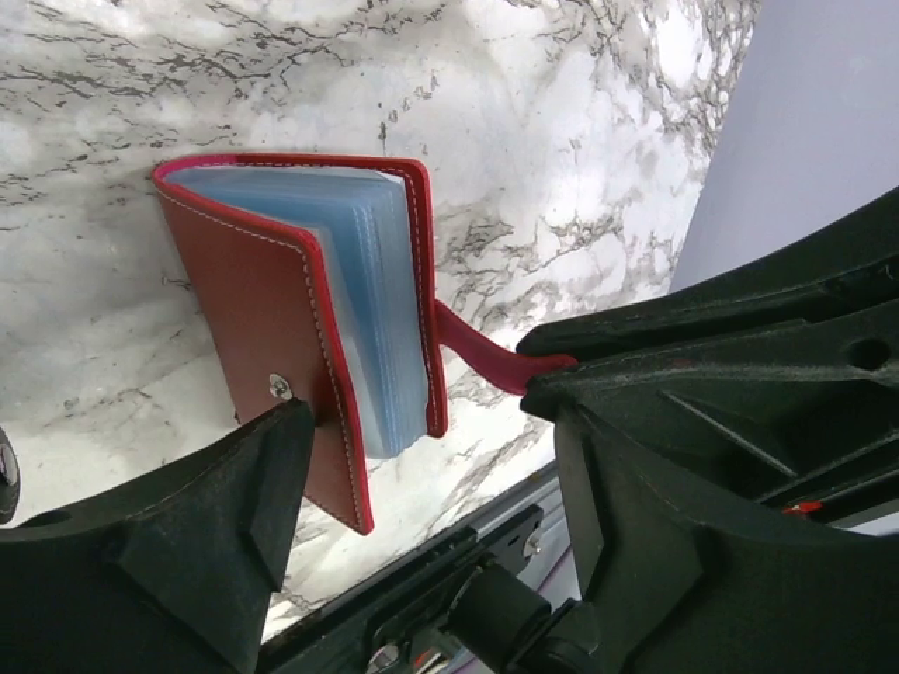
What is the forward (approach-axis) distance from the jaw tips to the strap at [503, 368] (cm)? 1.4
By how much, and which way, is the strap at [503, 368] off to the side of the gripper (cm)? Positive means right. 2.1
